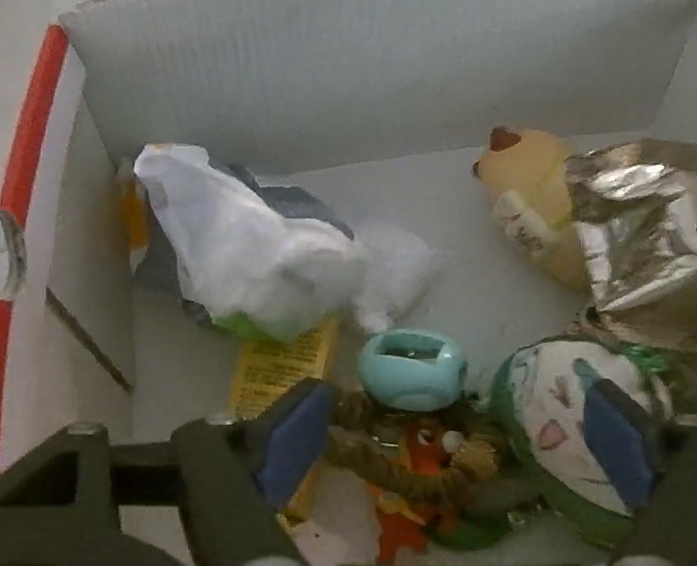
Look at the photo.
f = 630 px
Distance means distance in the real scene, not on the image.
[INFO] distance the point at (135, 276) to the point at (653, 191): 7.7 inches
[INFO] more distant: the point at (315, 151) or the point at (267, 299): The point at (315, 151)
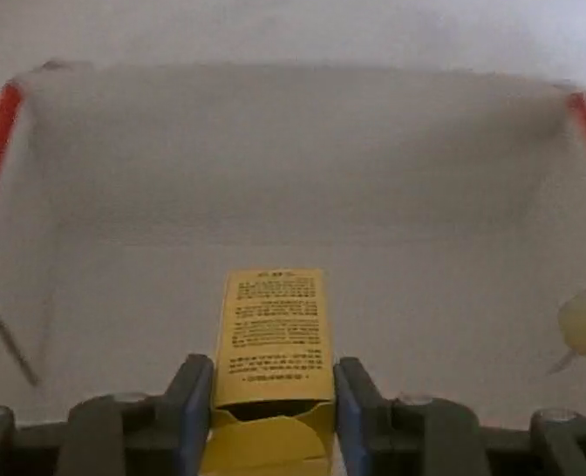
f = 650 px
[INFO] distance the point at (203, 235) to the point at (575, 6): 16.9 inches
[INFO] more distant: the point at (172, 2) or the point at (358, 296): The point at (172, 2)
